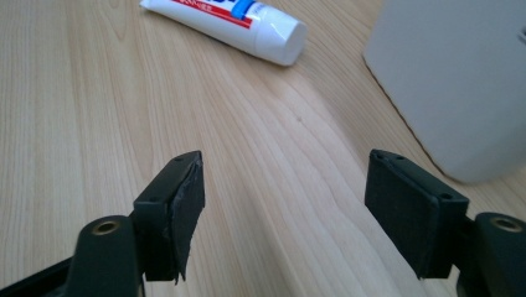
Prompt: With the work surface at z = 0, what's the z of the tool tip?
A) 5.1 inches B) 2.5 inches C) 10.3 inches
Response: B) 2.5 inches

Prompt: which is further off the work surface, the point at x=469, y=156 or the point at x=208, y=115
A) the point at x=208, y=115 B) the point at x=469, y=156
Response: B) the point at x=469, y=156

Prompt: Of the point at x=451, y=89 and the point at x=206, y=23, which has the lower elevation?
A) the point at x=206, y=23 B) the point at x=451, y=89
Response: A) the point at x=206, y=23

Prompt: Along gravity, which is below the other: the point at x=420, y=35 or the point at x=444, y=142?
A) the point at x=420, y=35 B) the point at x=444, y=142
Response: B) the point at x=444, y=142

